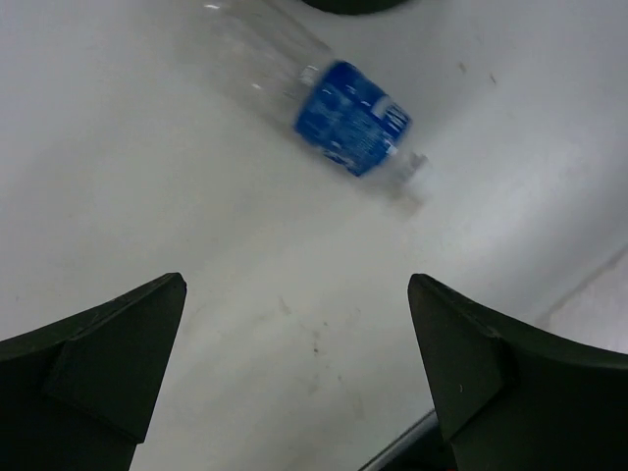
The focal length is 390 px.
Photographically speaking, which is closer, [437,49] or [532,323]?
[437,49]

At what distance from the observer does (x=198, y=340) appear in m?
0.35

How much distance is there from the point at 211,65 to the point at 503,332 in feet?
1.02

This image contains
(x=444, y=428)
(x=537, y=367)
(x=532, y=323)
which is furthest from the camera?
(x=532, y=323)

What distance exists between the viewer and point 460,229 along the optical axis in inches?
12.74

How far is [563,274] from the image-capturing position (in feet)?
1.06

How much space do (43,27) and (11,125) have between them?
0.09 meters

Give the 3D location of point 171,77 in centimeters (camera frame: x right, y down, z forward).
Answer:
(-12.2, -13.7, 31.9)

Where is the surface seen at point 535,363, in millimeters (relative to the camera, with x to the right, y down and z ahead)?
(40, 23, 70)

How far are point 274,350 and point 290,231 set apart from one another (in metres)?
0.11

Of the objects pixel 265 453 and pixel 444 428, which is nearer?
pixel 444 428

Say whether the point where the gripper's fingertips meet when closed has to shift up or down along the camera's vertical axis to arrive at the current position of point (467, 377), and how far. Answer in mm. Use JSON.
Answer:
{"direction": "down", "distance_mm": 19}

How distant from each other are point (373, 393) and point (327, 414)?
0.05m

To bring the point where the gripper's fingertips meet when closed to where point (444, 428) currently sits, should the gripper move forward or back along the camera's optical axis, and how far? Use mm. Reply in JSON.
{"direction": "back", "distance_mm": 34}

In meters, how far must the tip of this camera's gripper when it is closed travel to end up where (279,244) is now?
0.19

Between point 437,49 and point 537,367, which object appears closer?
point 537,367

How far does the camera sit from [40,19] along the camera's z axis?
319 millimetres

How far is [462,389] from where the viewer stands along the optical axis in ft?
0.33

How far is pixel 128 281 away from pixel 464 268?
0.982ft

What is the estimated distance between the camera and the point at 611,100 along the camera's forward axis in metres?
0.30

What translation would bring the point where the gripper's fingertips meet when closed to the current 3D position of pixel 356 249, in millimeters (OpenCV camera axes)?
(40, -9, 182)

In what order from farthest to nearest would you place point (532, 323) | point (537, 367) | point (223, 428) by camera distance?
1. point (223, 428)
2. point (532, 323)
3. point (537, 367)

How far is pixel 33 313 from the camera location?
0.36 m

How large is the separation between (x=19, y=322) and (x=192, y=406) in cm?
18.3

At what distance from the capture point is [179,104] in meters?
0.32

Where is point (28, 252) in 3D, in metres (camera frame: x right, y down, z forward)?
(-0.264, 0.011, 0.349)

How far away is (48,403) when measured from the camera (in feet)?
0.23
